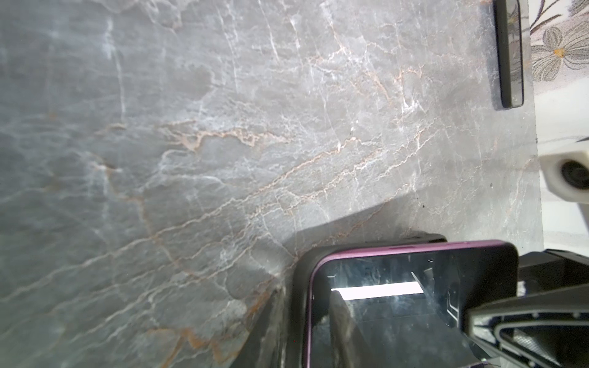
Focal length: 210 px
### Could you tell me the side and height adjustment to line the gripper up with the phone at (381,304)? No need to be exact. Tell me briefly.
0.04 meters right and 0.01 meters down should do it.

